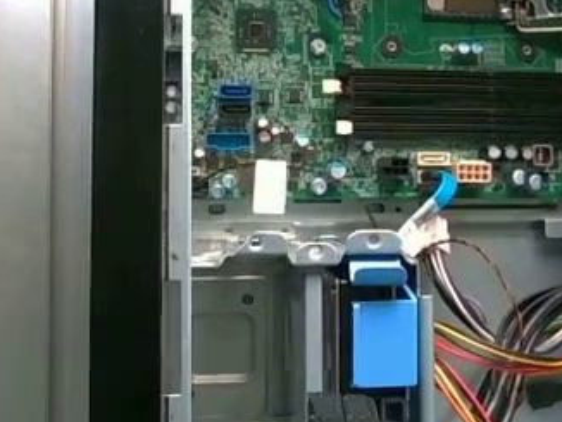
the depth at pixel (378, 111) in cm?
34.6 centimetres
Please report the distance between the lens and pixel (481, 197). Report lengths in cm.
35.8 centimetres
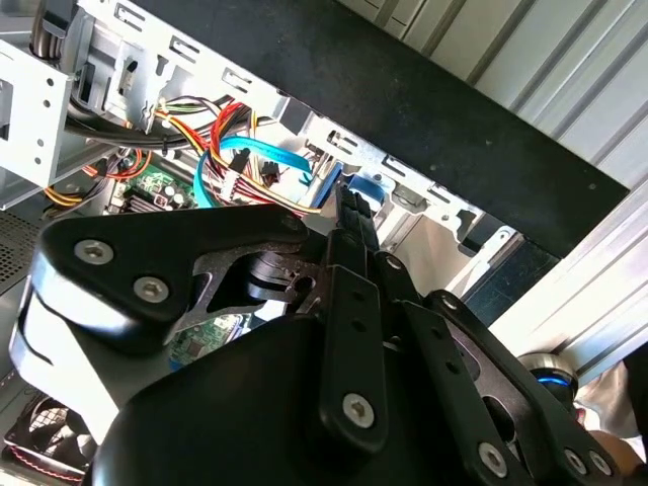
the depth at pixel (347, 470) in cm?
6.1 centimetres
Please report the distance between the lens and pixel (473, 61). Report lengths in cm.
28.8 centimetres
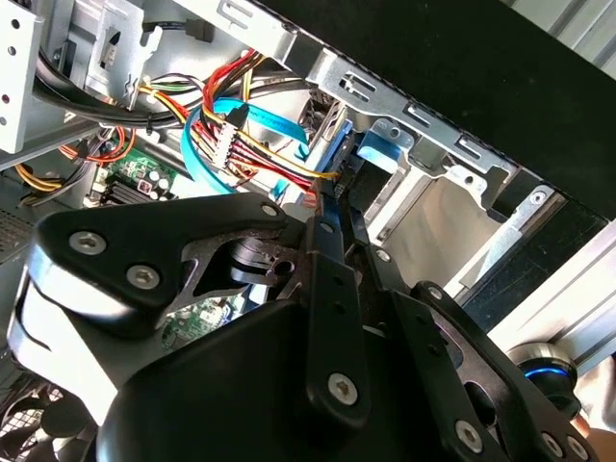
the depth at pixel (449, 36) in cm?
11.5 centimetres
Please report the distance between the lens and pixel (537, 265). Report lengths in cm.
14.7 centimetres
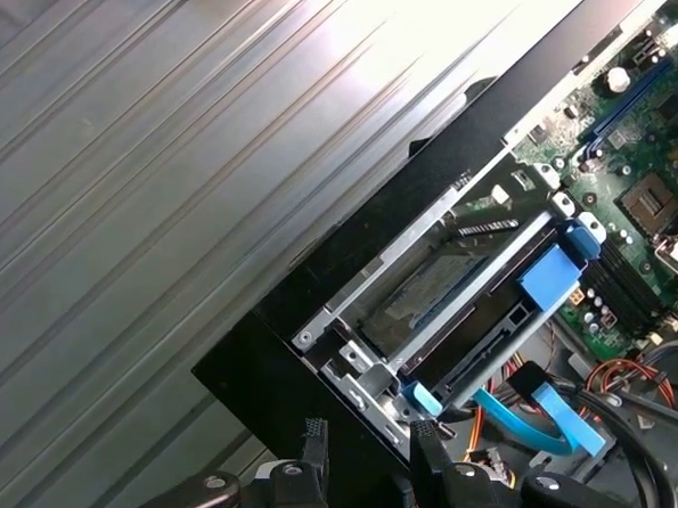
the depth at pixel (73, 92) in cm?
33.8 centimetres
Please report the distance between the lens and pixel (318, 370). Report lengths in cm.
18.8 centimetres
